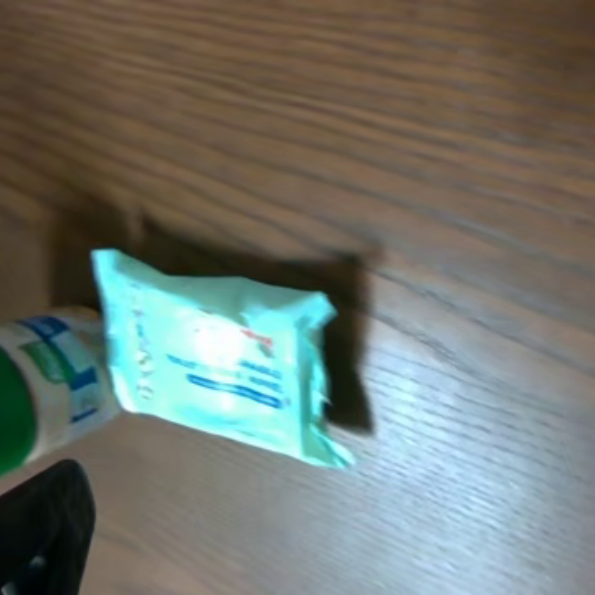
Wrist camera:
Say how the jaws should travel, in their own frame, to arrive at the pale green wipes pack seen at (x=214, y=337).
5.6 cm left, 3.7 cm down, 12.2 cm forward

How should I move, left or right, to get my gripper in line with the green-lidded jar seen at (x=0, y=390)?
left

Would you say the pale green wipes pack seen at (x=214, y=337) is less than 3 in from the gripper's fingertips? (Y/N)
N

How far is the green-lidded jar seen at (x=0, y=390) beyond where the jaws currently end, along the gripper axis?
11.2 cm

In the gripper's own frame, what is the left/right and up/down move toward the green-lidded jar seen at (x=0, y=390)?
14.5 cm left, 5.7 cm down

